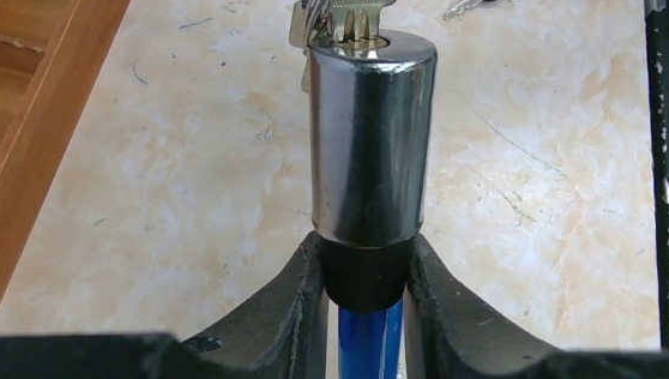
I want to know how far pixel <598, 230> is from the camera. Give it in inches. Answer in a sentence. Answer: Pixel <598, 230> appears at a camera distance of 13.1 in.
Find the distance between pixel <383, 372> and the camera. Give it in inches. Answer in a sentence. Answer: Pixel <383, 372> has a depth from the camera of 5.4 in.
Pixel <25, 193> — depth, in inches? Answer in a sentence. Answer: The distance from the camera to pixel <25, 193> is 12.6 in.
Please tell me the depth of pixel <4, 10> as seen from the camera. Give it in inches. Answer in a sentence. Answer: In this image, the depth of pixel <4, 10> is roughly 14.8 in.
